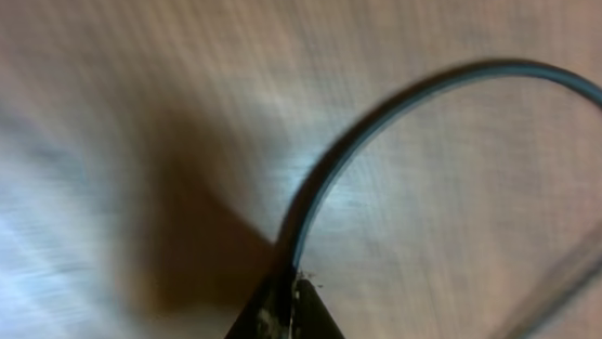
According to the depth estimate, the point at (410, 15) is 9cm from the camera.
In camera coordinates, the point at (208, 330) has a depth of 9cm.
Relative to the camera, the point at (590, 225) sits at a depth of 13cm.
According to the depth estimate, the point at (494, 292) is 12cm from the camera.
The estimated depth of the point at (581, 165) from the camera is 12cm.
